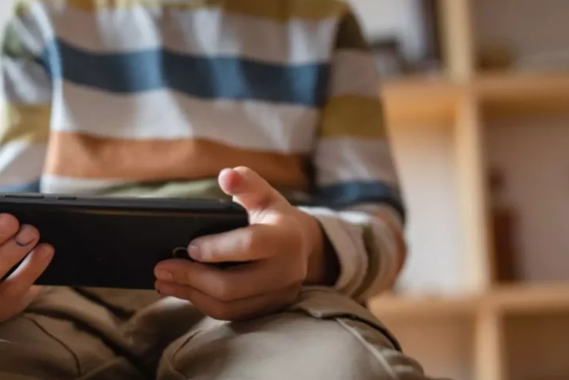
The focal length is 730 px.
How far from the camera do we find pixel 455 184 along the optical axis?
1559 mm

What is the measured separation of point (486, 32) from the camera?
5.27 ft

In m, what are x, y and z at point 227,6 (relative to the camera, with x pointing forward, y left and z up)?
(0.81, 0.06, 0.20)

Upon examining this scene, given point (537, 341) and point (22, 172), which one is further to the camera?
point (537, 341)

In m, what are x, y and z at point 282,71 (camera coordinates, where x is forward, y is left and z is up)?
(0.79, 0.00, 0.13)

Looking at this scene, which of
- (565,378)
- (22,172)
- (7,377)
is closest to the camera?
(7,377)

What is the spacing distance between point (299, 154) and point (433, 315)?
74cm

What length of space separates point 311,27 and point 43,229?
42 cm

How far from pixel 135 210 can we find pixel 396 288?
1.07 metres

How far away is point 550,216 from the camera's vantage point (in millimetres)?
1548

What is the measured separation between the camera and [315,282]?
0.60 meters

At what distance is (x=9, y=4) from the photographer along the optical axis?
3.42 feet

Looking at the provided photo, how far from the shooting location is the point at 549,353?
1509mm

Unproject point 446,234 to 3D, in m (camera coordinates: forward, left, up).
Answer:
(1.54, -0.35, -0.09)

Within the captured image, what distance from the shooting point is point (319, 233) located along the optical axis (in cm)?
59

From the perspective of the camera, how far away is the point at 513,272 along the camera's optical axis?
1.49 metres

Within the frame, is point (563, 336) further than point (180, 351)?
Yes

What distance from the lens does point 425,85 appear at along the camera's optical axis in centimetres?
139

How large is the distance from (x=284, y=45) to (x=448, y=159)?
850 millimetres

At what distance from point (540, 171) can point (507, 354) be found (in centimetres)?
40

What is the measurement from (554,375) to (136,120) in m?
1.13

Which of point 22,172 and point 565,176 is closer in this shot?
point 22,172

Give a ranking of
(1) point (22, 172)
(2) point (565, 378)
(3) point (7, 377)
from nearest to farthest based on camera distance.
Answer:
(3) point (7, 377) → (1) point (22, 172) → (2) point (565, 378)
